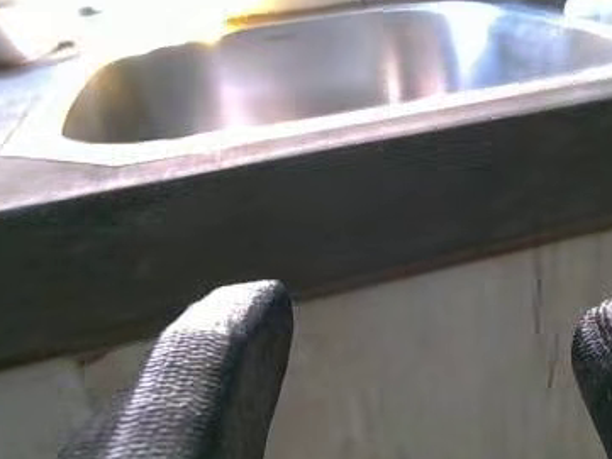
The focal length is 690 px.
Q: i need the depth for the point at column 267, row 331
(Unit: inches)
A: About 3.5 inches.
Q: Camera-to-cabinet door at column 451, row 424 range? (Unit: inches)
A: About 18.1 inches.
Q: The point at column 165, row 215 closer than 5.5 inches to the lens? Return a boolean.
A: False
Q: please estimate depth for the point at column 236, row 309
(Unit: inches)
A: About 3.4 inches.
Q: Which one is less deep in the scene, the point at column 404, row 371 or the point at column 65, row 337?
A: The point at column 65, row 337.
Q: Would you say the point at column 417, row 53 lies more than 70 inches from where the camera is? Return a boolean.
A: False
